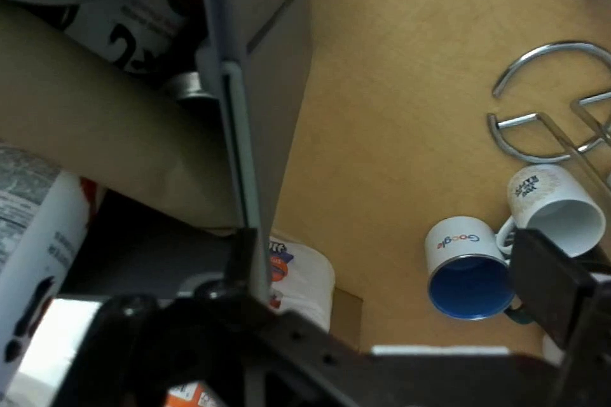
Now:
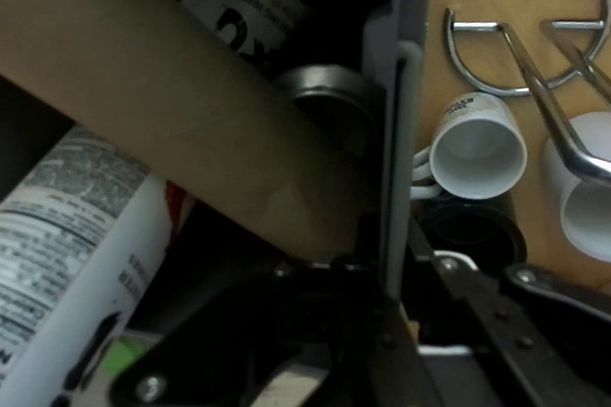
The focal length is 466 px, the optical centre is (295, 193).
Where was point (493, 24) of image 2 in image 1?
[532, 115]
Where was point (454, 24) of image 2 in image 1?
[499, 123]
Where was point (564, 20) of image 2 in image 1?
[588, 96]
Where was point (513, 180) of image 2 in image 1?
[598, 236]
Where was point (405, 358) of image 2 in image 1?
on the gripper
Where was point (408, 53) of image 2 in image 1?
moved
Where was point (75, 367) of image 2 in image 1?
moved
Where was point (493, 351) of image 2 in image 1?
on the gripper
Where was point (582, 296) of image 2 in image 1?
on the gripper
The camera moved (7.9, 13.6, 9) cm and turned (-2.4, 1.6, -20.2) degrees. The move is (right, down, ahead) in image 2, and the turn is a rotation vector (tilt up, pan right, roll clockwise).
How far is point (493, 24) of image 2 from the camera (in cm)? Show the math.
Same point in image 1: (532, 115)
Lens distortion: small
Corrected for the turn = (532, 115) rotated by (2.4, -1.6, 20.2) degrees = (533, 180)
Parallax in y = 180 − 24 = 156 px
Pixels from centre = 180 − 193 = -13 px
Depth = (focal length × move down − pixels from centre × move ahead) ÷ parallax = (466 × 13.6 − (-13) × 9) ÷ 156 = (6337.6 − (-117)) ÷ 156 = 6454.6 ÷ 156 = 41.4 cm
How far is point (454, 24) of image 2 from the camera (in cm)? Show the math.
Same point in image 1: (499, 123)
Lens distortion: small
Corrected for the turn = (499, 123) rotated by (2.4, -1.6, 20.2) degrees = (500, 176)
Parallax in y = 176 − 24 = 152 px
Pixels from centre = 176 − 193 = -17 px
Depth = (focal length × move down − pixels from centre × move ahead) ÷ parallax = (466 × 13.6 − (-17) × 9) ÷ 152 = (6337.6 − (-153)) ÷ 152 = 6490.6 ÷ 152 = 42.7 cm
